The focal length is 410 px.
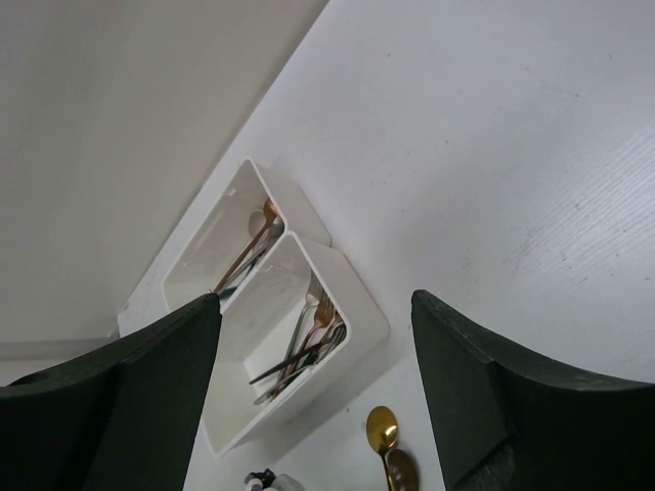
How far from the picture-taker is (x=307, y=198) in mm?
561

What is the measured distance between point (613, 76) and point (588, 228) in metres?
0.130

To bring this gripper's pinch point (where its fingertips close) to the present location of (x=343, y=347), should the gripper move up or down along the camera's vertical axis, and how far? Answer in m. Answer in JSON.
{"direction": "down", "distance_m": 0.073}

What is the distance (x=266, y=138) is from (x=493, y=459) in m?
0.622

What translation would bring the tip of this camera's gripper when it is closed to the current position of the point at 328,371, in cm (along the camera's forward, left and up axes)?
(26.8, -0.4, -10.8)

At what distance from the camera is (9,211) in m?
0.629

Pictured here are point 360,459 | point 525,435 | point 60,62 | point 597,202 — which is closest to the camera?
point 525,435

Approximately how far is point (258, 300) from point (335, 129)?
248 mm

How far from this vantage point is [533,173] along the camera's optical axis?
367mm

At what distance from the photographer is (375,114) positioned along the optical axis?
502mm

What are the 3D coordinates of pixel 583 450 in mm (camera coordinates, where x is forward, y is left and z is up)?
(53, -34, -27)

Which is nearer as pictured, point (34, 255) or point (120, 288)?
point (34, 255)

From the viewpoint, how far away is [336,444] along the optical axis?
476 mm

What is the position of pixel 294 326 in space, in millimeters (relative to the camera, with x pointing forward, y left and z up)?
(538, 47, -104)

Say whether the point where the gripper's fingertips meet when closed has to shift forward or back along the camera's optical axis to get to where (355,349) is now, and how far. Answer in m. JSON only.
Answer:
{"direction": "forward", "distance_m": 0.259}

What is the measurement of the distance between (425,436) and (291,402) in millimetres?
145

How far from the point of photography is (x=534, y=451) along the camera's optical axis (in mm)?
61

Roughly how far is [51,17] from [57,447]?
58.2cm

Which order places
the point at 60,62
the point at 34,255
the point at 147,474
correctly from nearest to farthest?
the point at 147,474 → the point at 60,62 → the point at 34,255

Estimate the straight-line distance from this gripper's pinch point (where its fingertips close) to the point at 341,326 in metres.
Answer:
0.339

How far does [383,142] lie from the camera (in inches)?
19.20

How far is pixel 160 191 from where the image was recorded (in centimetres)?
73.2

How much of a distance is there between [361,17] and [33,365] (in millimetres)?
968

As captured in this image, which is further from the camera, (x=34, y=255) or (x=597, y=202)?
(x=34, y=255)

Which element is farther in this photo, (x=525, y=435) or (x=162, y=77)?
(x=162, y=77)

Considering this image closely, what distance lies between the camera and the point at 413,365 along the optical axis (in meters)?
0.422

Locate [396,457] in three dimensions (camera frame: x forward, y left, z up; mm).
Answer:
(410, -69, -214)
